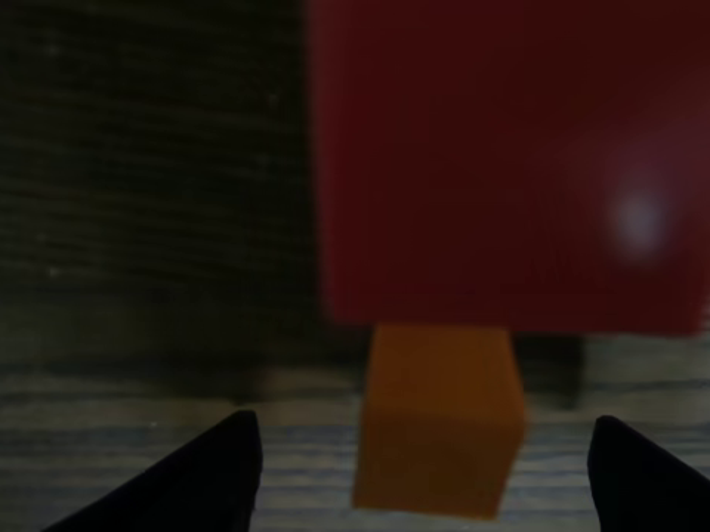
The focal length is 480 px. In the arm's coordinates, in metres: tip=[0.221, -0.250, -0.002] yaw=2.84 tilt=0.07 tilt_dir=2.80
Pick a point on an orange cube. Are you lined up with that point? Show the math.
Orange cube: at (441, 417)
Spot straight below the gripper: (419, 444)
Error right in the picture ≈ 0.004 m
Error up in the picture ≈ 0.022 m
Picture right, in the arm's axes = (cos(yaw), sin(yaw)) = (cos(2.84), sin(2.84)) = (-0.955, 0.297)
Picture up, in the arm's axes = (-sin(yaw), cos(yaw)) = (-0.297, -0.955)
Move = error right × picture right + error up × picture up = 0.004 × (-0.955, 0.297) + 0.022 × (-0.297, -0.955) = (-0.010, -0.020) m
Goal = tip + move = (0.221, -0.250) + (-0.010, -0.020) = (0.211, -0.270) m
Length of the move = √((-0.010)² + (-0.020)²) = 0.022 m
Lined up (within 0.02 m)? 0.022 ≥ 0.02, so no
